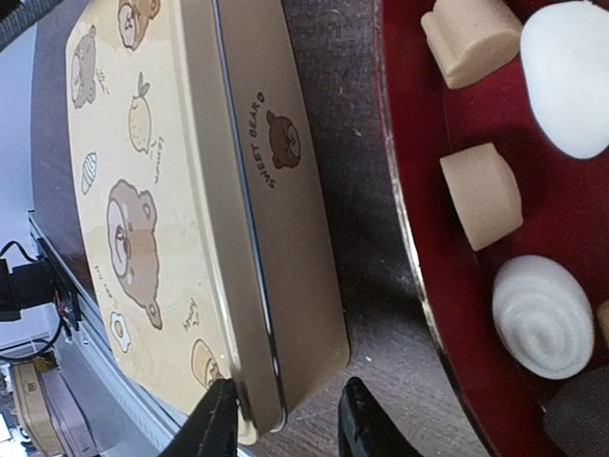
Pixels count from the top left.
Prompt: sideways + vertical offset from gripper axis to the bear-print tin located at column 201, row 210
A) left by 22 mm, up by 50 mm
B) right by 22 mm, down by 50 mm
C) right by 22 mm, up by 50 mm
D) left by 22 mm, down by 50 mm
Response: A)

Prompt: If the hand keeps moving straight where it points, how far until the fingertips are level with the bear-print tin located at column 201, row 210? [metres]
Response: 0.018 m.

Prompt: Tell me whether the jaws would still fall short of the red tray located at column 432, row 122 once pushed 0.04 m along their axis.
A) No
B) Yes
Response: A)

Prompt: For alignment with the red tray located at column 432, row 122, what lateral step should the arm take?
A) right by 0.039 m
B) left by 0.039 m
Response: A)

